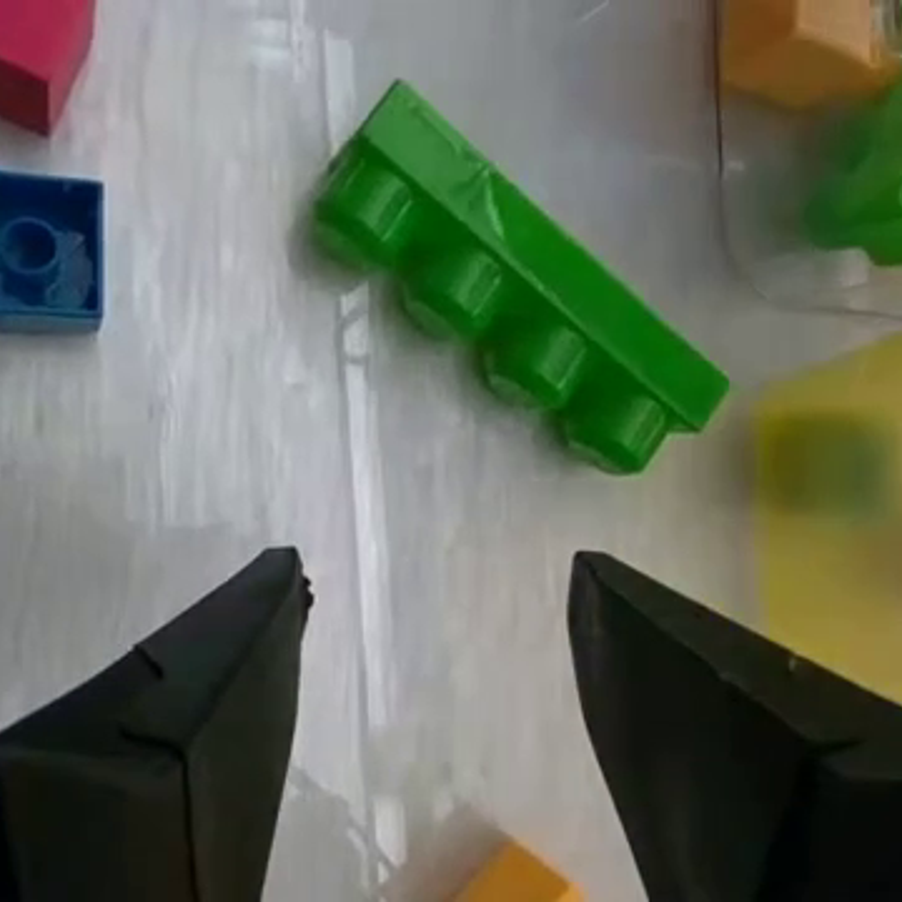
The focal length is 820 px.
[request] I'm trying to figure out the layout here. Is the blue block at [26, 216] on the left or the right of the green block at [422, 214] in the photo?
[reply] left
[request] Determine whether a 10 inches forward translation of the gripper moves the fingertips beyond the point level with the green block at [422, 214]. Write 1 for yes and 0 for no.
[reply] 1
